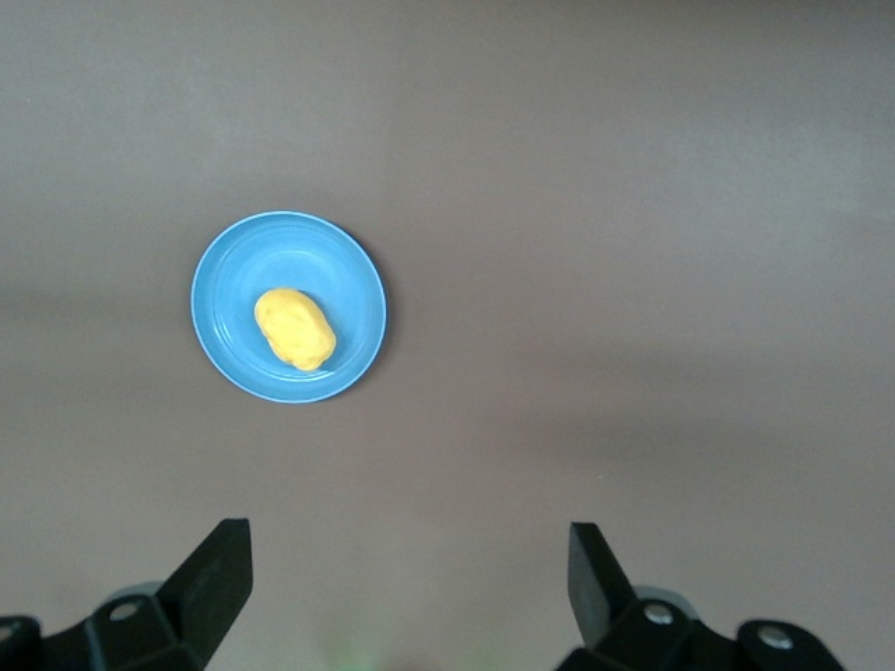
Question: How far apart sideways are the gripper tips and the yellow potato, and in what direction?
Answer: left 5.3 inches

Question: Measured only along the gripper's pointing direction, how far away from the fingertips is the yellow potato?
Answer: 14.6 inches

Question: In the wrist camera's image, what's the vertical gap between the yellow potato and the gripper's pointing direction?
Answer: up 1.0 inches

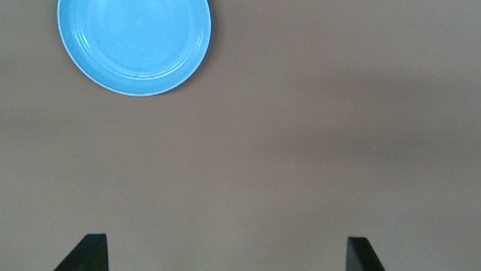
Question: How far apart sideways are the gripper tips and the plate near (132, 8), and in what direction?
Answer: left 5.9 inches

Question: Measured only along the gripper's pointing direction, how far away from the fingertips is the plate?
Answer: 15.5 inches

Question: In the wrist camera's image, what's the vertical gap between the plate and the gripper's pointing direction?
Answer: up 5.2 inches

